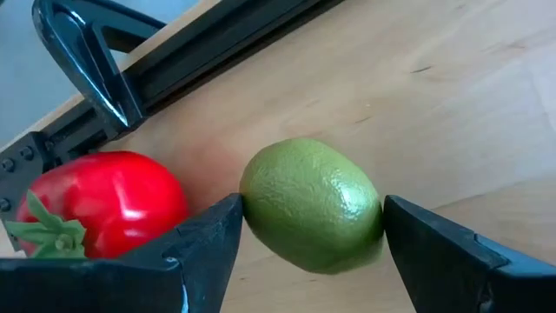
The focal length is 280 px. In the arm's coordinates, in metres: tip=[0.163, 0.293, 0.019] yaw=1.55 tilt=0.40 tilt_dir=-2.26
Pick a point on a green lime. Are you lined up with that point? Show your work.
Green lime: pixel (311, 204)
Spot straight below the gripper: (306, 208)
Offset right in the picture ≈ 0.005 m
Offset up in the picture ≈ 0.004 m
Picture right, in the arm's axes = (cos(yaw), sin(yaw)) = (cos(1.55), sin(1.55)) = (0.021, 1.000)
Picture up, in the arm's axes = (-sin(yaw), cos(yaw)) = (-1.000, 0.021)
Move = offset right · picture right + offset up · picture up = 0.005 · (0.021, 1.000) + 0.004 · (-1.000, 0.021) = (-0.004, 0.005) m
Target = tip + move = (0.163, 0.293) + (-0.004, 0.005) = (0.159, 0.298) m
Distance to move = √((-0.004)² + 0.005²) = 0.006 m
Lined up (within 0.02 m)? 0.006 < 0.02, so yes
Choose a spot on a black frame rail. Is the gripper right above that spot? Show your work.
Black frame rail: pixel (217, 56)
Spot straight below the gripper: (306, 208)
Offset right in the picture ≈ -0.045 m
Offset up in the picture ≈ 0.064 m
Picture right, in the arm's axes = (cos(yaw), sin(yaw)) = (cos(1.55), sin(1.55)) = (0.021, 1.000)
Picture up, in the arm's axes = (-sin(yaw), cos(yaw)) = (-1.000, 0.021)
Move = offset right · picture right + offset up · picture up = -0.045 · (0.021, 1.000) + 0.064 · (-1.000, 0.021) = (-0.065, -0.044) m
Target = tip + move = (0.163, 0.293) + (-0.065, -0.044) = (0.098, 0.249) m
Distance to move = √((-0.065)² + (-0.044)²) = 0.078 m
Lined up (within 0.02 m)? 0.078 ≥ 0.02, so no
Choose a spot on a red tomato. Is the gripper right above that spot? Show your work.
Red tomato: pixel (100, 204)
Spot straight below the gripper: (306, 208)
Offset right in the picture ≈ -0.078 m
Offset up in the picture ≈ 0.001 m
Picture right, in the arm's axes = (cos(yaw), sin(yaw)) = (cos(1.55), sin(1.55)) = (0.021, 1.000)
Picture up, in the arm's axes = (-sin(yaw), cos(yaw)) = (-1.000, 0.021)
Move = offset right · picture right + offset up · picture up = -0.078 · (0.021, 1.000) + 0.001 · (-1.000, 0.021) = (-0.003, -0.078) m
Target = tip + move = (0.163, 0.293) + (-0.003, -0.078) = (0.160, 0.215) m
Distance to move = √((-0.003)² + (-0.078)²) = 0.078 m
Lined up (within 0.02 m)? 0.078 ≥ 0.02, so no
